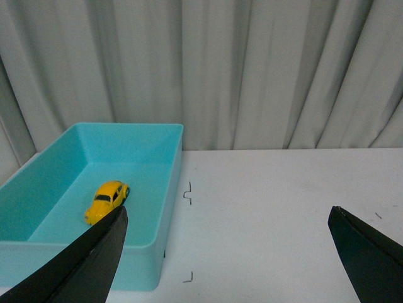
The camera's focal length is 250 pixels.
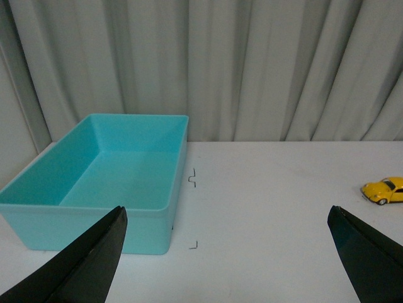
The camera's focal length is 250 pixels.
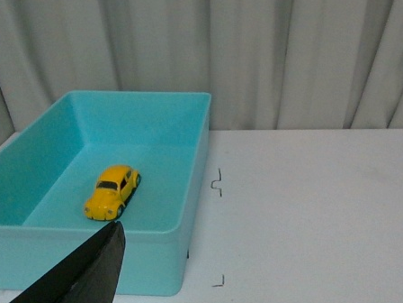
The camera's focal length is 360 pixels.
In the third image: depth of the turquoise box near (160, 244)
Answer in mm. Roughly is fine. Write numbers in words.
Three hundred twenty-six millimetres.
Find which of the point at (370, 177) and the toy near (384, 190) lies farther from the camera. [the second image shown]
The point at (370, 177).
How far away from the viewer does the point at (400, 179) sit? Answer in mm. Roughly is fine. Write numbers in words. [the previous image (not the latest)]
Four hundred seventy-four millimetres.
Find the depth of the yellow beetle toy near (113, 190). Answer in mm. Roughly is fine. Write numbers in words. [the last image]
Four hundred fifty-five millimetres.
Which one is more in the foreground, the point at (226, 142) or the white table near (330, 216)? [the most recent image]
The white table near (330, 216).
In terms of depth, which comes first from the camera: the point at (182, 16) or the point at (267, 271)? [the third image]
The point at (267, 271).
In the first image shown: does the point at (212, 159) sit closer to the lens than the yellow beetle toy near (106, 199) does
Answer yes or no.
No.
